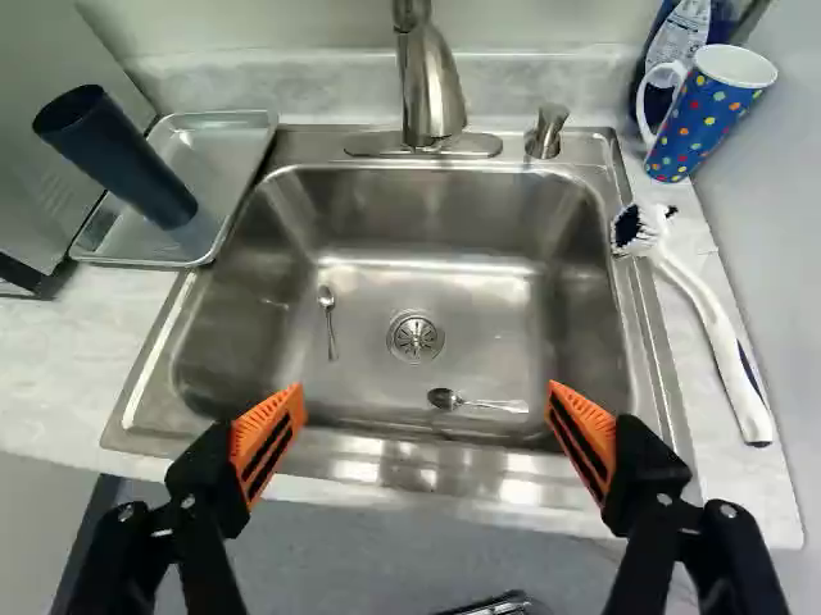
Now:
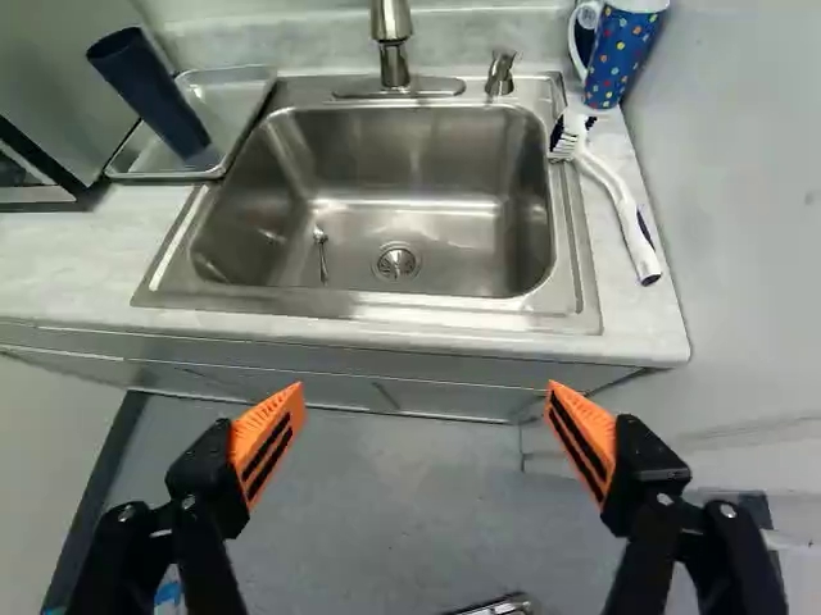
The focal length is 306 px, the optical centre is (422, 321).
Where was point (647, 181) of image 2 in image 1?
[737, 291]
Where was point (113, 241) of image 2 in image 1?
[80, 346]
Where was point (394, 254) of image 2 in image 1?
[412, 324]
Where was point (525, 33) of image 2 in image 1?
[574, 82]
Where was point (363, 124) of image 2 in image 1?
[379, 185]
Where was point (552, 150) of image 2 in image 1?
[621, 245]
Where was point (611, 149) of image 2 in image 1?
[687, 239]
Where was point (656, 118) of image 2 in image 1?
[754, 218]
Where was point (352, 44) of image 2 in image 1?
[368, 90]
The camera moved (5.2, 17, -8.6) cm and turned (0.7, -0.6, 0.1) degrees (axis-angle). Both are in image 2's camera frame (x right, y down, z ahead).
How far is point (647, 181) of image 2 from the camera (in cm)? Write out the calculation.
Match in image 1: (737, 291)
Lens distortion: too large to triangulate
Depth ≈ 43.5 cm
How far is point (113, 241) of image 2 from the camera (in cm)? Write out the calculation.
Match in image 1: (80, 346)
Lens distortion: too large to triangulate
Depth ≈ 48.9 cm
